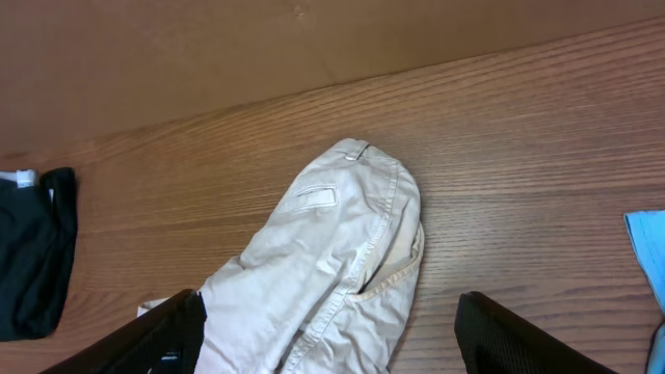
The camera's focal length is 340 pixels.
The lateral shift required before the jaws line up with the light-blue garment at 645,222 is 278 millimetres to the right.
The distance from the camera to the light-blue garment at 645,222 is 295 millimetres.
